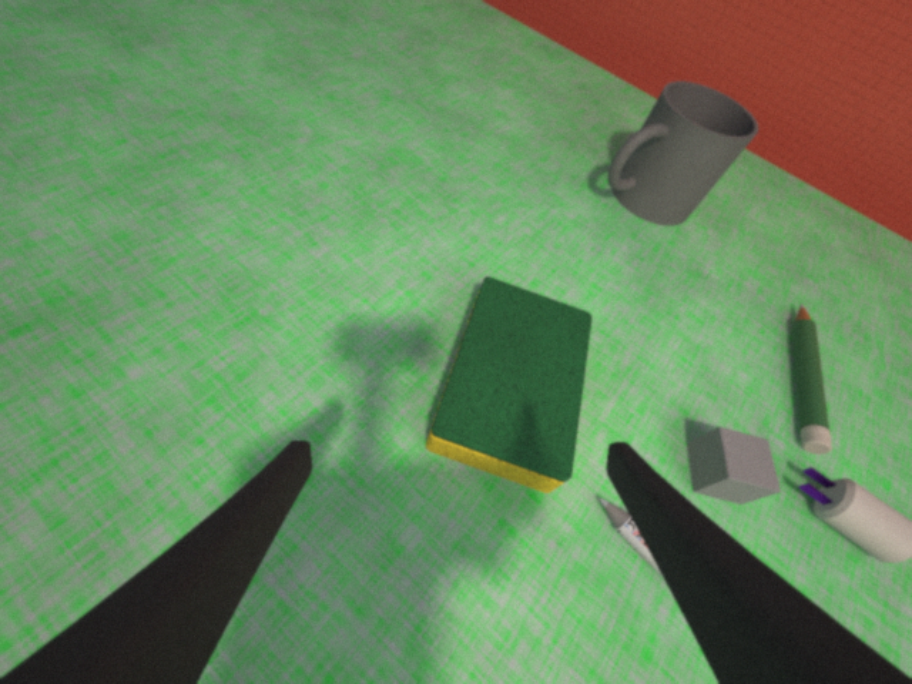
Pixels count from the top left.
### Find: distance between gripper tips and the marker seen at (x=810, y=385). Report lengths in centimetres.
29.7

### Find: distance between gripper tips and the mug. Report lengths in centimetres.
32.7

### Find: distance between gripper tips and the charger. Report lengths in centimetres.
25.4

### Find: distance between gripper tips and the sponge seen at (x=516, y=388). Report lengths in centimetres.
10.6

